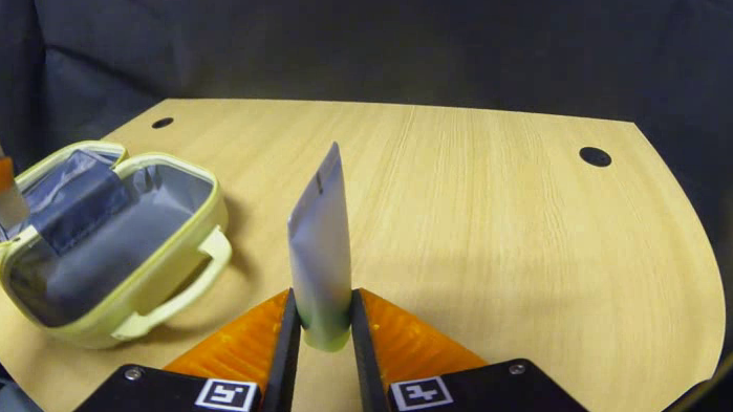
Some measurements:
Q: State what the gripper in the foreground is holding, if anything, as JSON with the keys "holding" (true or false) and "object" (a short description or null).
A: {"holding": true, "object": "pale tube-like item with a flat, pointed-looking top and a greenish lower end"}
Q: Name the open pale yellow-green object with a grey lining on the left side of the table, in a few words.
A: An open case or lunch bag
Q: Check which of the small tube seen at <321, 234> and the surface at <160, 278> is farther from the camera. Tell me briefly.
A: The surface at <160, 278>, I'd say.
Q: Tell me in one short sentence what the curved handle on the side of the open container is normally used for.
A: It is used for carrying the container by hand.
